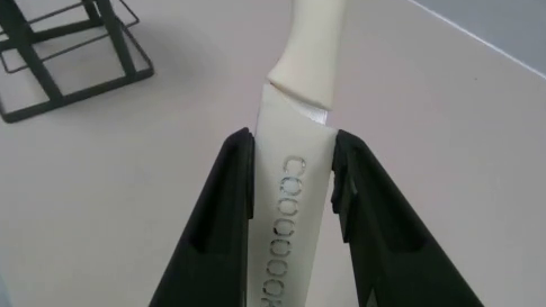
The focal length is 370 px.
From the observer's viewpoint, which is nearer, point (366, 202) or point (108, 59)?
point (366, 202)

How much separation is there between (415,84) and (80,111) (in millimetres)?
382

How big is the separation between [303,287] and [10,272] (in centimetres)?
27.0

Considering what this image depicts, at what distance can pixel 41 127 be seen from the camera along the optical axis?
1.190ft

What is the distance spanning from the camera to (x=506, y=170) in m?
0.392

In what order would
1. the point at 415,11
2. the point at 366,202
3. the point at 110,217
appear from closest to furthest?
the point at 366,202 < the point at 110,217 < the point at 415,11

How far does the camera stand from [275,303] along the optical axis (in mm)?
139

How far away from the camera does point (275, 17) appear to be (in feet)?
1.597

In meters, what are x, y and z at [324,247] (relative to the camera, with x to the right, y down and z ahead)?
(0.045, 0.083, 0.324)

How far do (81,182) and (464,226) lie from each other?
0.364m

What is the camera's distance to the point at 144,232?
0.320m

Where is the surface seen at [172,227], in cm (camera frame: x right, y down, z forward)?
(-8.9, 6.6, 32.3)

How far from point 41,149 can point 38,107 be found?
0.152 ft

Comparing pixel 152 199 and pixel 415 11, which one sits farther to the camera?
pixel 415 11

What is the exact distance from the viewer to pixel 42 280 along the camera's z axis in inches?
11.26

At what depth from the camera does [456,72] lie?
464 mm

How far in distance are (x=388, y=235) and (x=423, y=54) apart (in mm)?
446

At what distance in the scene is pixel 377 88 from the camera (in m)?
0.435

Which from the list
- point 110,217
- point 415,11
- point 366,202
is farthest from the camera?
point 415,11

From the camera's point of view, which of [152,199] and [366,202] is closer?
[366,202]

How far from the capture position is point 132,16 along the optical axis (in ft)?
1.513

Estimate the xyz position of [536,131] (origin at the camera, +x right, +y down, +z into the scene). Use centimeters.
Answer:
(30.6, -2.6, 42.5)

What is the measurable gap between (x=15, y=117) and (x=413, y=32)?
487 mm
